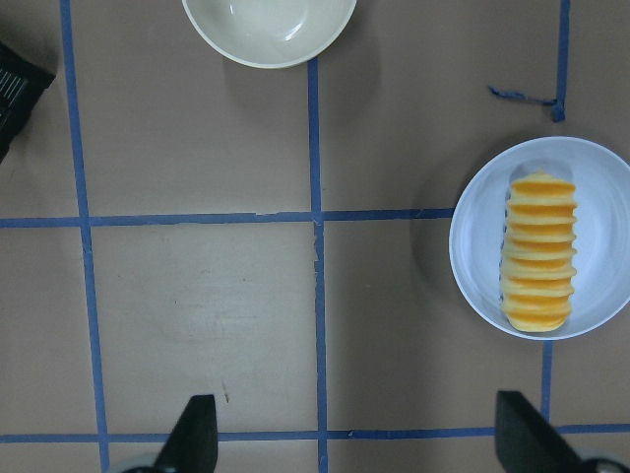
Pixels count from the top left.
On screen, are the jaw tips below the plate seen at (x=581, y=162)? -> yes
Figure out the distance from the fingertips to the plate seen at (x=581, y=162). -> about 40.0 cm
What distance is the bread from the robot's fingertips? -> about 32.8 cm
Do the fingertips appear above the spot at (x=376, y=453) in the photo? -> yes
